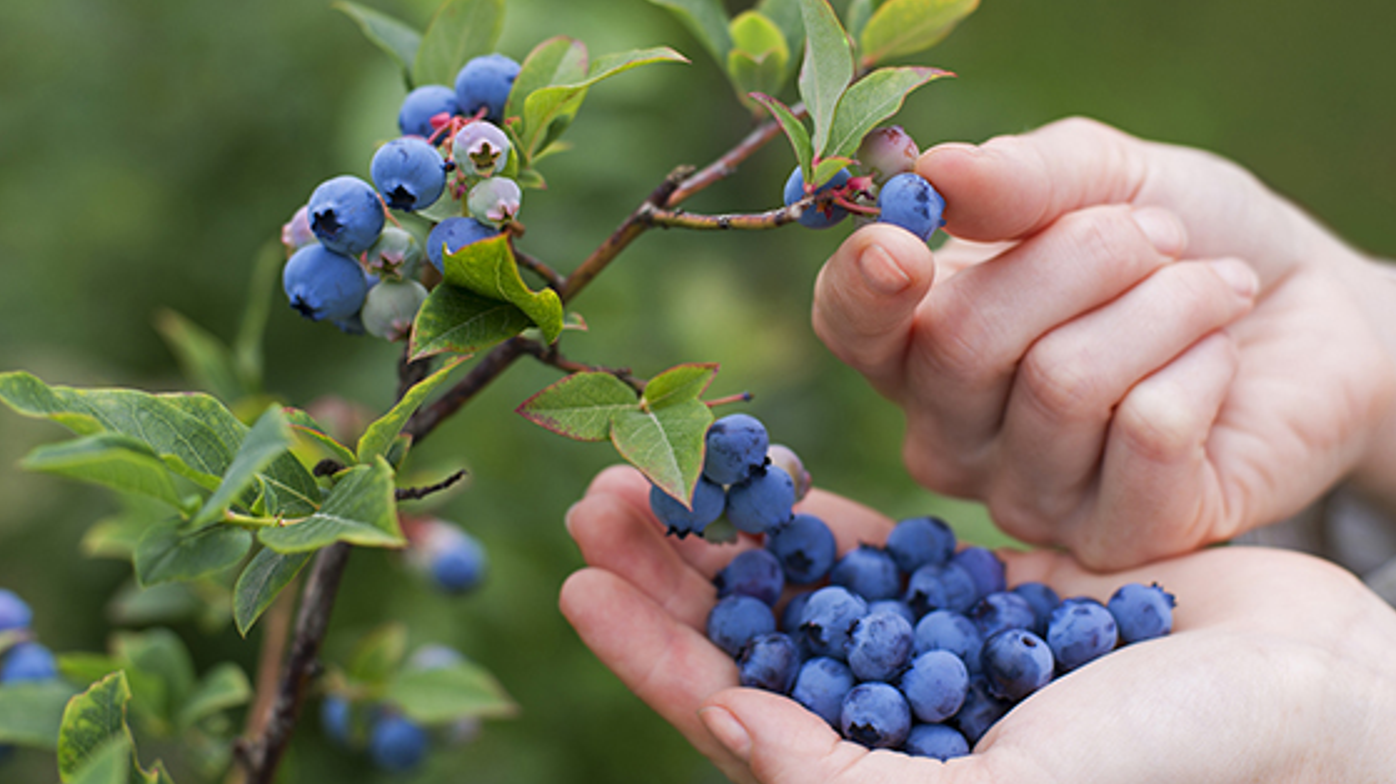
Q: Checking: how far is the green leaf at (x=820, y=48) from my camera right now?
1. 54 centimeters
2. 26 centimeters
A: 2.
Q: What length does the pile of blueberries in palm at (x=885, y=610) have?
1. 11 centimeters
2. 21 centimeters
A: 1.
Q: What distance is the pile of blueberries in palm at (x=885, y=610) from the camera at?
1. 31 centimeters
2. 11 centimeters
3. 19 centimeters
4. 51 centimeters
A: 1.
